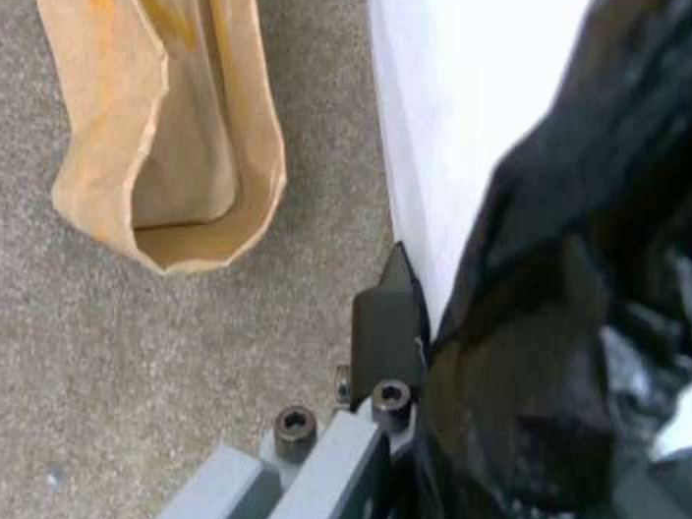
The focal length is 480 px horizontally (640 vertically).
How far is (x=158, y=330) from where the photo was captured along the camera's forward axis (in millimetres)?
267

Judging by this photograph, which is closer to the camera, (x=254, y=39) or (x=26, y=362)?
(x=254, y=39)

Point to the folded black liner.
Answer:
(650, 222)

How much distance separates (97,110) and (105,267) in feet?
0.199

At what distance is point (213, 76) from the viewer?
26.2 cm

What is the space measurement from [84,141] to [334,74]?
5.68 inches

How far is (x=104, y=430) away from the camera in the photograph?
256 mm

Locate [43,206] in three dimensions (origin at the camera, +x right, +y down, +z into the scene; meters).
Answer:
(-0.153, -0.020, 0.250)

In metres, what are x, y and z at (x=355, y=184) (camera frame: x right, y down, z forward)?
(0.006, -0.036, 0.309)

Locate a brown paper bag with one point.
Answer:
(167, 103)

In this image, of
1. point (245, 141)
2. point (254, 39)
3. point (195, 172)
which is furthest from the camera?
point (195, 172)

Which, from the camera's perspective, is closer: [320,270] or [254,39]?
[254,39]

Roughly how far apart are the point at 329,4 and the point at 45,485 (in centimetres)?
25.7

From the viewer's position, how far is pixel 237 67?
0.232 metres

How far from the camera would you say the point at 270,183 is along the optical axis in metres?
0.225

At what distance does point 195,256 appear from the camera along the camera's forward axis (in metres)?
0.211

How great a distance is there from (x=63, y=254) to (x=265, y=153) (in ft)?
0.380

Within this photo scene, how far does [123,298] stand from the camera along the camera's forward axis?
0.261 metres

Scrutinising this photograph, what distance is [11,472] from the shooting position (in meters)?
0.241
